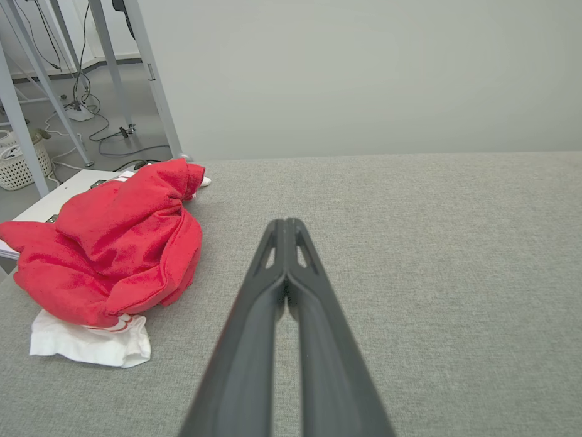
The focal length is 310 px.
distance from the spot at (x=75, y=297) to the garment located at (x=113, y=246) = 1.9 in
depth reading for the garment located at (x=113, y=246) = 9.8 in
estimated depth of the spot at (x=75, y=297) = 8.8 in
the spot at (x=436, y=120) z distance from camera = 24.7 in
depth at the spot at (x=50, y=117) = 68.3 in
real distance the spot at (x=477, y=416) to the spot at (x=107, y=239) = 11.8 in
